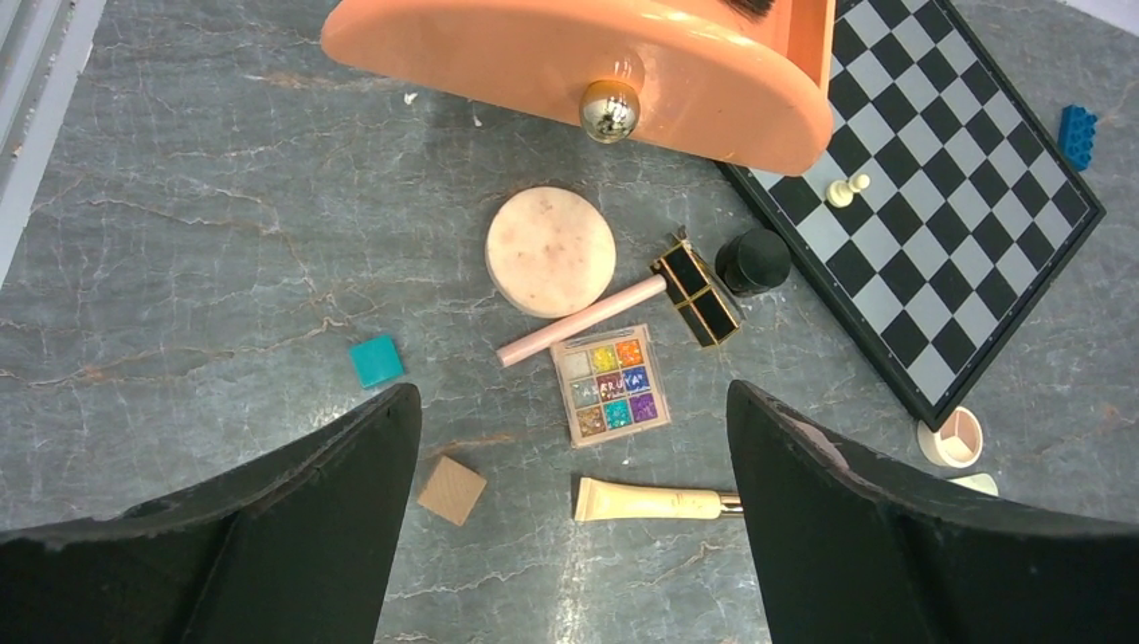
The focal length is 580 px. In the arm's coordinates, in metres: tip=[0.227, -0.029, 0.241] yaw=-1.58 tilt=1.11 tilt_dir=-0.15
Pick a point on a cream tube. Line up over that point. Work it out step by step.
Cream tube: pixel (606, 499)
Where the gripper would land: (475, 426)
Offset right in the image ≈ 0.084 m
Offset up in the image ≈ -0.046 m
Image right, in the arm's axes = (cos(yaw), sin(yaw)) = (cos(-1.58), sin(-1.58)) = (-0.009, -1.000)
Image up, in the arm's axes = (-sin(yaw), cos(yaw)) = (1.000, -0.009)
Move = offset right × image right + offset up × image up = 0.084 × (-0.009, -1.000) + (-0.046) × (1.000, -0.009) = (-0.047, -0.084) m
Target = tip + move = (0.227, -0.029) + (-0.047, -0.084) = (0.180, -0.113) m
Length of the move = √((-0.047)² + (-0.084)²) = 0.096 m
Lined up before moving (within 0.02 m)? 0.096 ≥ 0.02, so no
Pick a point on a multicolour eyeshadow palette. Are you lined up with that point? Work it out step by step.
Multicolour eyeshadow palette: pixel (603, 362)
Where the gripper would land: (475, 426)
Offset right in the image ≈ 0.086 m
Offset up in the image ≈ 0.043 m
Image right, in the arm's axes = (cos(yaw), sin(yaw)) = (cos(-1.58), sin(-1.58)) = (-0.009, -1.000)
Image up, in the arm's axes = (-sin(yaw), cos(yaw)) = (1.000, -0.009)
Move = offset right × image right + offset up × image up = 0.086 × (-0.009, -1.000) + 0.043 × (1.000, -0.009) = (0.042, -0.086) m
Target = tip + move = (0.227, -0.029) + (0.042, -0.086) = (0.269, -0.115) m
Length of the move = √(0.042² + (-0.086)²) = 0.096 m
Lined up (within 0.02 m)? 0.096 ≥ 0.02, so no
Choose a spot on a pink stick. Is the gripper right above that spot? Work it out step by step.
Pink stick: pixel (622, 301)
Where the gripper would land: (475, 426)
Offset right in the image ≈ 0.097 m
Offset up in the image ≈ 0.085 m
Image right, in the arm's axes = (cos(yaw), sin(yaw)) = (cos(-1.58), sin(-1.58)) = (-0.009, -1.000)
Image up, in the arm's axes = (-sin(yaw), cos(yaw)) = (1.000, -0.009)
Move = offset right × image right + offset up × image up = 0.097 × (-0.009, -1.000) + 0.085 × (1.000, -0.009) = (0.084, -0.098) m
Target = tip + move = (0.227, -0.029) + (0.084, -0.098) = (0.311, -0.127) m
Length of the move = √(0.084² + (-0.098)²) = 0.129 m
Lined up (within 0.02 m)? 0.129 ≥ 0.02, so no
